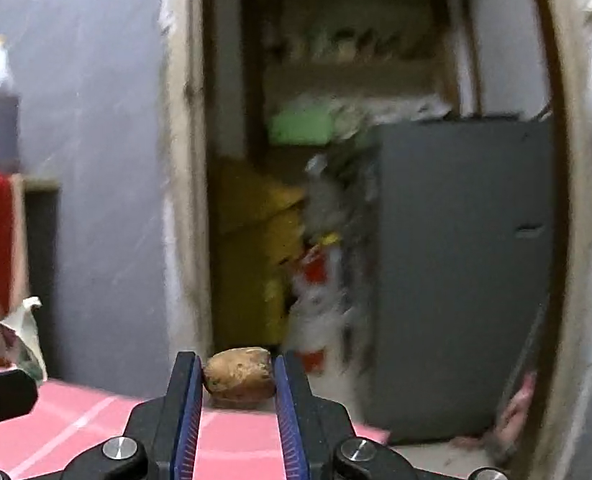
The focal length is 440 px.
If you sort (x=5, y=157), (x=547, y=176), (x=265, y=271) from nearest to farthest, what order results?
1. (x=5, y=157)
2. (x=547, y=176)
3. (x=265, y=271)

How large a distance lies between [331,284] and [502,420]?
80.4 cm

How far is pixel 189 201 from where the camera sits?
2.334 feet

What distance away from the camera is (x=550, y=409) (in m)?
0.714

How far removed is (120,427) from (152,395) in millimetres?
415

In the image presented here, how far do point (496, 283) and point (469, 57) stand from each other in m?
1.106

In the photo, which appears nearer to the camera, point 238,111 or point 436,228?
point 436,228

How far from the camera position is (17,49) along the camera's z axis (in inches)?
26.89

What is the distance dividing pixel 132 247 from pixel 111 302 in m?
0.111

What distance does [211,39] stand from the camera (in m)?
0.784

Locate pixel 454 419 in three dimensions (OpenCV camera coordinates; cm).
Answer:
(43.8, 47.1, 106.8)

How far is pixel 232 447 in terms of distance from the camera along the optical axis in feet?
1.090

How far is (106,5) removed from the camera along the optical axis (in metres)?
0.663

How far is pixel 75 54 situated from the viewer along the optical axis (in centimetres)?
67.7

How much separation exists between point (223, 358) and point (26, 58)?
840mm

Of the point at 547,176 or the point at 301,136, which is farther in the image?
the point at 301,136

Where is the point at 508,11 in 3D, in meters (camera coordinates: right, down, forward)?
(0.730, -0.746, 1.207)

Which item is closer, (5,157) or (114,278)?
(5,157)

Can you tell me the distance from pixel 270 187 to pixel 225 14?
0.900 meters

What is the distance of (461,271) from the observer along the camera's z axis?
3.359 ft

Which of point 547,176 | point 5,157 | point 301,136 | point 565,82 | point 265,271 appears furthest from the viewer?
point 301,136

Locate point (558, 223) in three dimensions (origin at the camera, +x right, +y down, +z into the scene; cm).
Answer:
(50.8, -3.3, 74.3)

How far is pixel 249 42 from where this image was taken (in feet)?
6.047
